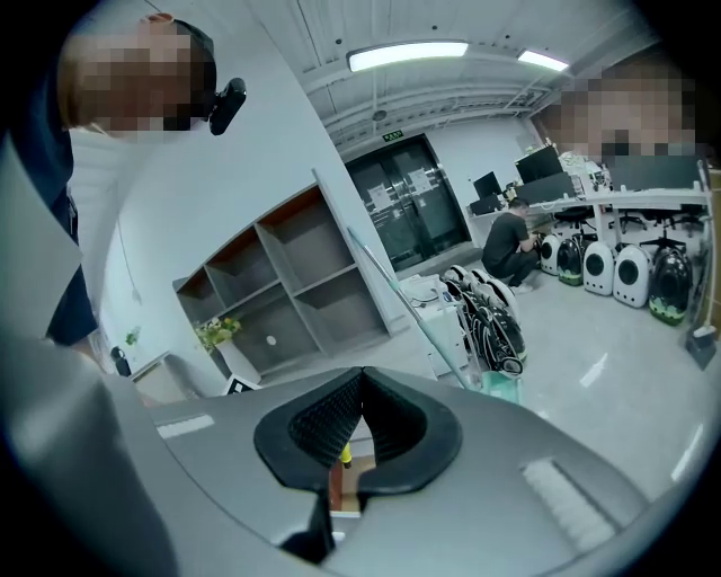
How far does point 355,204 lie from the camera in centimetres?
58.4

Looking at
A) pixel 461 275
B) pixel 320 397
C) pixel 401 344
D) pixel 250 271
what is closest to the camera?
pixel 320 397

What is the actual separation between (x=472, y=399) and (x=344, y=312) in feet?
2.043

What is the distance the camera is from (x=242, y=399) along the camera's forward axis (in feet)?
0.205

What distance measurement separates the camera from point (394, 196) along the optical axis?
308.3 cm

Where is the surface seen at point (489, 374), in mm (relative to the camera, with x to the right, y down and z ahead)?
(764, 547, 817)

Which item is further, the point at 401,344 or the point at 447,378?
the point at 447,378

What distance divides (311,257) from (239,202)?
416mm

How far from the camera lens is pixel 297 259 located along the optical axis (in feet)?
2.078

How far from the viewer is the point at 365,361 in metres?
0.504

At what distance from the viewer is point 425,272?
3.081m

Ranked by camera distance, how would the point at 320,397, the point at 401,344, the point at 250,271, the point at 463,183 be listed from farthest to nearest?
the point at 463,183 > the point at 250,271 > the point at 401,344 > the point at 320,397

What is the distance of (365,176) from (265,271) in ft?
10.517

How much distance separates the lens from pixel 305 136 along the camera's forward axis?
20.72 inches

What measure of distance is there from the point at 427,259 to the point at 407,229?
736mm

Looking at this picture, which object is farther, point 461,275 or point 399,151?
point 399,151

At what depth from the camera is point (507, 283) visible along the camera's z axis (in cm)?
146.4

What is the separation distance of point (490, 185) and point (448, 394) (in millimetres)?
3194

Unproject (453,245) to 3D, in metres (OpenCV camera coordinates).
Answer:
(1.839, -0.803, 3.184)

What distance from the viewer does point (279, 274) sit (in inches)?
20.69

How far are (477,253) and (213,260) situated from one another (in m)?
3.573

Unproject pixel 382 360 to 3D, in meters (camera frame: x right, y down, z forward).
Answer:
(0.056, 0.222, 0.472)
